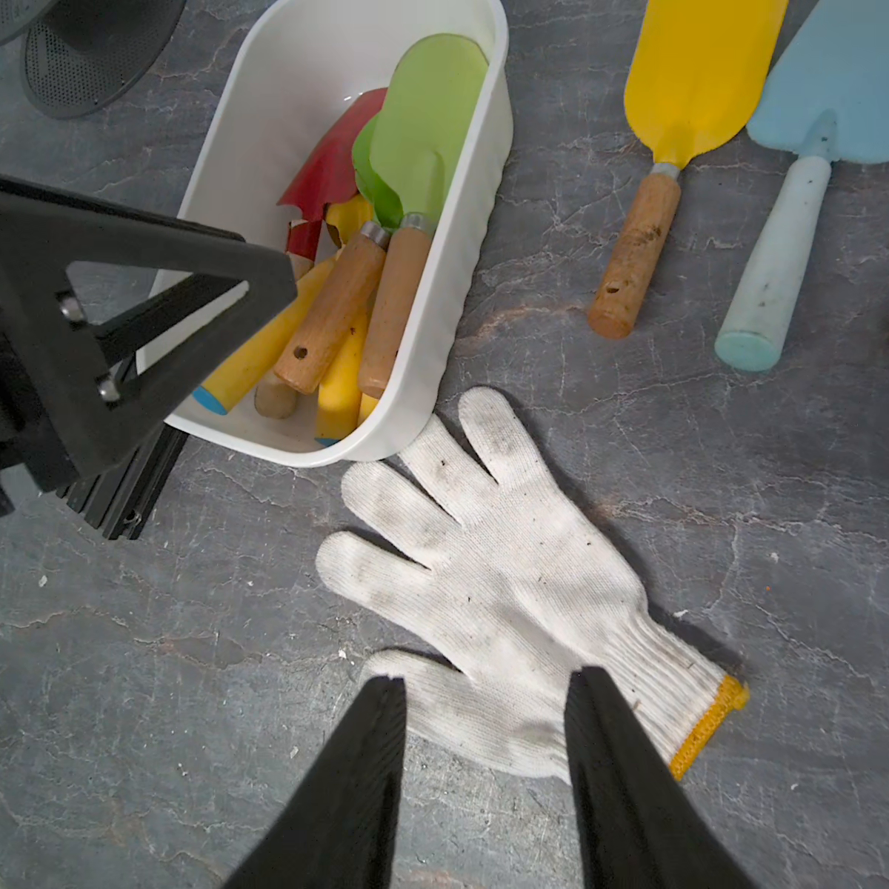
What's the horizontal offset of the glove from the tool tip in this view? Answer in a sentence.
It comes to 0.5 inches to the right.
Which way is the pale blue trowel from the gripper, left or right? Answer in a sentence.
For the pale blue trowel, it's right.
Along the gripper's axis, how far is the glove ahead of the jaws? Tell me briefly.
Approximately 4.9 inches.
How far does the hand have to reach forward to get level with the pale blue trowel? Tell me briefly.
Something like 8.8 inches.
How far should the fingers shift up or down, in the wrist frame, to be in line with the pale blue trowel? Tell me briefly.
Just 4.6 inches up.
